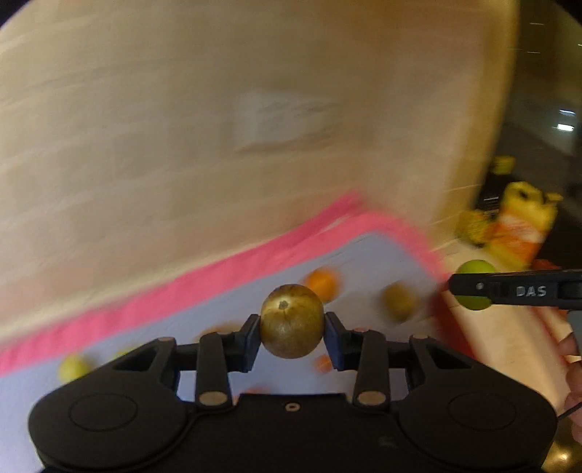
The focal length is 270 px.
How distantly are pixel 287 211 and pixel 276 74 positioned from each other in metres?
0.240

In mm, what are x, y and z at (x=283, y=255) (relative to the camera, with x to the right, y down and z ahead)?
(-17, -3, 469)

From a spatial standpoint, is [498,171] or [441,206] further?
[498,171]

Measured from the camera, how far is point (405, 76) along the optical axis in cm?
42.2

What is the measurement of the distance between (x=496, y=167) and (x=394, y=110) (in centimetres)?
33.7

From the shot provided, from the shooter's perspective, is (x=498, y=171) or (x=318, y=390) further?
(x=498, y=171)

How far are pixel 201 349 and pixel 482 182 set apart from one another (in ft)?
2.459

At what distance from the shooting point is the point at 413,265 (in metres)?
0.493

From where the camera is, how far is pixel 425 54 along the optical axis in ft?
1.205

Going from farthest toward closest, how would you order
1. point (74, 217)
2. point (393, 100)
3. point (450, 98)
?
point (393, 100), point (450, 98), point (74, 217)

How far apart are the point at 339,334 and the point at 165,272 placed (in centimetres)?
34.5

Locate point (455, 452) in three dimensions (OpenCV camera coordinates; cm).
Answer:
(3.3, 4.0, 3.7)

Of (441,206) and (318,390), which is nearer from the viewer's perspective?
(318,390)

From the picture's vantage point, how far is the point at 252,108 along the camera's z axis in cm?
32.9

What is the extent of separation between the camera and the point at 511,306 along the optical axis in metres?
0.423

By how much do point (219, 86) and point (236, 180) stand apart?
142 mm

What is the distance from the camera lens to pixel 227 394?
63 millimetres

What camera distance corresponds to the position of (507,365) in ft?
1.046

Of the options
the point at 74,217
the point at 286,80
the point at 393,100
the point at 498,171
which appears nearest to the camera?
the point at 74,217

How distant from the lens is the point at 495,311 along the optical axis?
0.415 meters

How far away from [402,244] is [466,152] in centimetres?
22.5

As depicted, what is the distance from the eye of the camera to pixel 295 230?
0.512 m

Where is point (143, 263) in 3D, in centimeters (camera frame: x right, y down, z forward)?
(-21.8, 1.1, 35.4)
